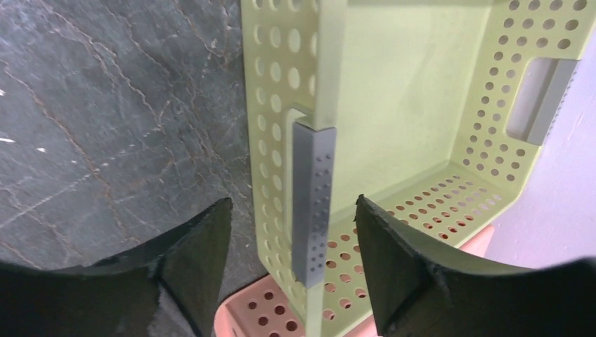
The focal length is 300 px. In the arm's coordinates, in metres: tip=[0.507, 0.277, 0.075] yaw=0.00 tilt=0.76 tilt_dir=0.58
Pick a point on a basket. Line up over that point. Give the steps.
Basket: at (396, 74)
Where the gripper would land: (293, 203)
Gap right in the picture ≈ 0.147 m
Gap up in the picture ≈ 0.035 m
Picture right, in the arm's axes = (cos(yaw), sin(yaw)) = (cos(0.00), sin(0.00)) = (1.000, 0.000)
Picture up, in the arm's axes = (-sin(yaw), cos(yaw)) = (0.000, 1.000)
Move = gap right × picture right + gap up × picture up = 0.147 × (1.000, 0.000) + 0.035 × (0.000, 1.000) = (0.147, 0.035) m
New position = tip + move = (0.507, 0.277) + (0.147, 0.035) = (0.654, 0.312) m
Length of the move = √(0.147² + 0.035²) = 0.151 m
Lined up before the move (within 0.02 m)? 0.151 ≥ 0.02, so no
